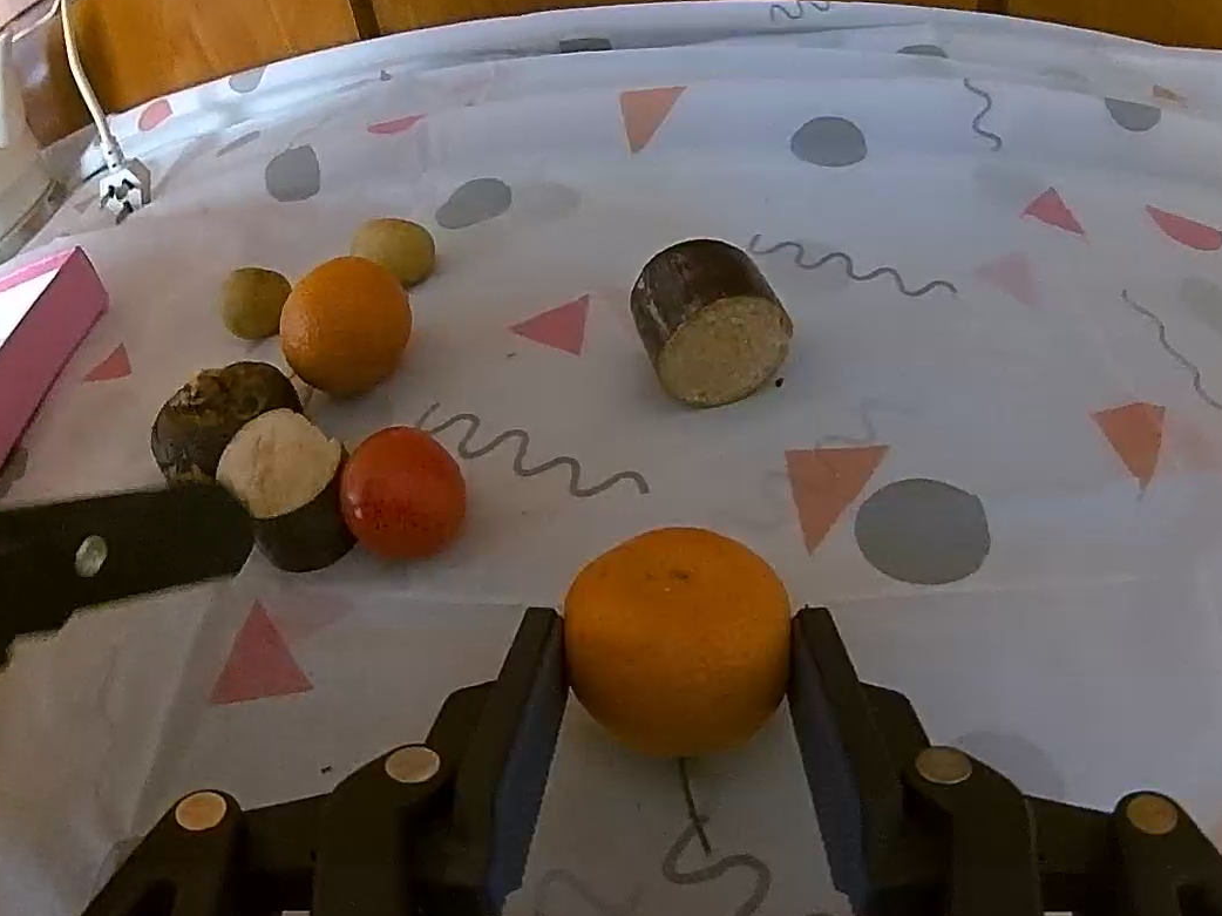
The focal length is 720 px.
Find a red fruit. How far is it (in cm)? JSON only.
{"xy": [400, 487], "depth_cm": 14.3}
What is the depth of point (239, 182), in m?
0.281
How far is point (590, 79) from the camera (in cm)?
32.2
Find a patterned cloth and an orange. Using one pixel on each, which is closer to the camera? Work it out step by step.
Patterned cloth: at (1149, 445), depth ≈ 15.8 cm
Orange: at (674, 619), depth ≈ 10.4 cm
Comparison: 10.4 < 15.8
Closer: orange
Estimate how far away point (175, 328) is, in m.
0.225
